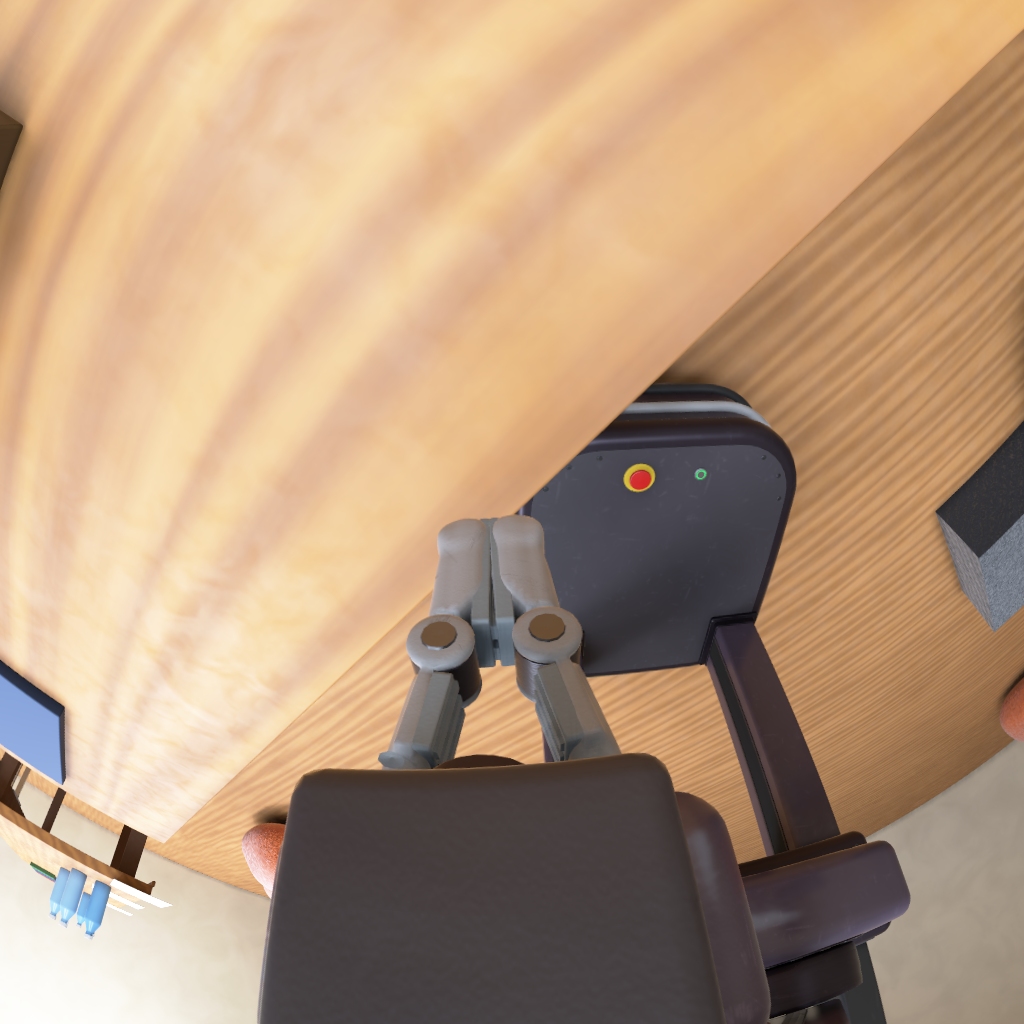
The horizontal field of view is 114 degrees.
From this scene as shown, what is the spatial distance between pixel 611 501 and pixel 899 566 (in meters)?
1.145

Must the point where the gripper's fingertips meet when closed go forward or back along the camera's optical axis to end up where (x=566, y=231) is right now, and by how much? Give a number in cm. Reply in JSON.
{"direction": "forward", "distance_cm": 3.0}

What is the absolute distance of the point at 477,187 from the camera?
14.0 cm

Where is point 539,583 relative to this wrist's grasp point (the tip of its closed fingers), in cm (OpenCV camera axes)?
(1.0, 0.1, -1.6)

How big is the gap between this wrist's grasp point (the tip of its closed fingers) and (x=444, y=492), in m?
0.091

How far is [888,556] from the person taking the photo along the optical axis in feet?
4.020

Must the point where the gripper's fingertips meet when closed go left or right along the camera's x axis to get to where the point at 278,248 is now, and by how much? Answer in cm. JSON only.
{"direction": "left", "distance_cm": 7.5}

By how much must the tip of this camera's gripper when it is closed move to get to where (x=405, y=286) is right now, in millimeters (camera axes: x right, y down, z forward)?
(-31, -89, 39)

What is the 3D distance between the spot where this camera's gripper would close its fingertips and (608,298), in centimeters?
10.3

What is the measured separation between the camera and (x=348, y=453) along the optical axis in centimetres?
19.4

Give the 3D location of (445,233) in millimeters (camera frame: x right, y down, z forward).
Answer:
(-21, -90, 149)

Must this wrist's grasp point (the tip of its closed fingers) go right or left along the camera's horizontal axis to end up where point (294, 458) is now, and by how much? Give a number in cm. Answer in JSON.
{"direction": "left", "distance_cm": 8.3}

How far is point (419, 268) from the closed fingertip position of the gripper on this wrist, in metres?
0.104

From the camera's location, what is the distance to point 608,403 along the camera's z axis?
0.184 m

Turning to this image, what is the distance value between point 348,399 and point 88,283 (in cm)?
12.7

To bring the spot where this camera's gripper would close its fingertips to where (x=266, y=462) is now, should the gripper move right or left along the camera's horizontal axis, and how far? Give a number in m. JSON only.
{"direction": "left", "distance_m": 0.096}

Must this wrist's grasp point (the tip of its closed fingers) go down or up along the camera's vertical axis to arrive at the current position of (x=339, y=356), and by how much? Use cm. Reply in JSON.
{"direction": "up", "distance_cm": 6.9}

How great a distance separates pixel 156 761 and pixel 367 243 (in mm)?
478

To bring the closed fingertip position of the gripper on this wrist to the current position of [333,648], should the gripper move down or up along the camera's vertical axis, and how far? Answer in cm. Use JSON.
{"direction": "down", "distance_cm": 6.0}

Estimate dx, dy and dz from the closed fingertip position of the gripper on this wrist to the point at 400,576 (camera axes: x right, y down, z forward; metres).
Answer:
(-0.046, 0.016, 0.110)
